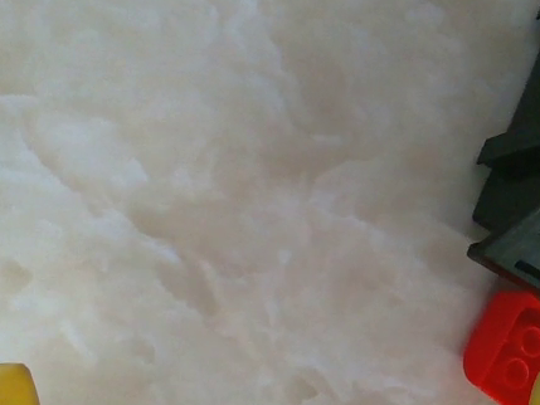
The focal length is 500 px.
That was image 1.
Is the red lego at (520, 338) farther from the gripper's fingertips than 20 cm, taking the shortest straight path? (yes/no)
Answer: No
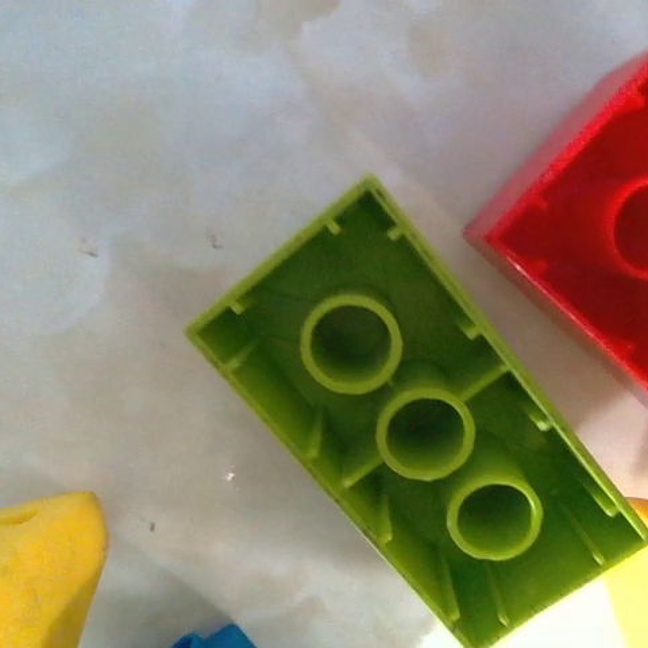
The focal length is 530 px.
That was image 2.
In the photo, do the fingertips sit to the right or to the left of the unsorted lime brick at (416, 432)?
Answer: Left
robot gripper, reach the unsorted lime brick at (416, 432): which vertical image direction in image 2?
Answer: Up
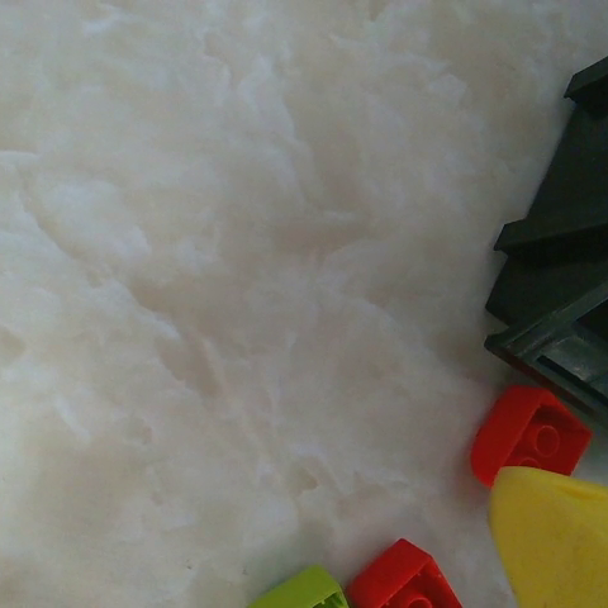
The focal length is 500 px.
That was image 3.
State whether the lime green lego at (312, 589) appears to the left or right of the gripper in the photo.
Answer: Right
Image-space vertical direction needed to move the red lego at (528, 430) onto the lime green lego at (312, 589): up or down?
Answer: Down
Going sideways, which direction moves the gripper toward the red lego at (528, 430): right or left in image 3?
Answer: Right
